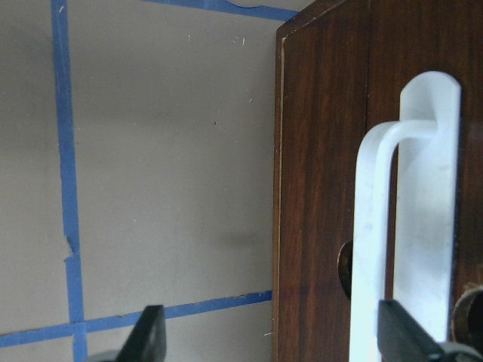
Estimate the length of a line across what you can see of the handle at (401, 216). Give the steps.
Physical size ≈ 3.9 cm
Opposite edges: (354, 214), (453, 219)
Size in pixels = √((453 − 354)² + (219 − 214)²) = 99 px
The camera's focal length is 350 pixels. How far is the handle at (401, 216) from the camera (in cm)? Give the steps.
Distance from the camera = focal length × physical size ÷ size in pixels = 350 × 3.9 ÷ 99 = 13.8 cm
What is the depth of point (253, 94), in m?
0.292
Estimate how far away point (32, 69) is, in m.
0.232
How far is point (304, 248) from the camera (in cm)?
26.0
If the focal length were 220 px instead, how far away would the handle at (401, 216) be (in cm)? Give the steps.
Distance from the camera = focal length × physical size ÷ size in pixels = 220 × 3.9 ÷ 99 = 8.7 cm
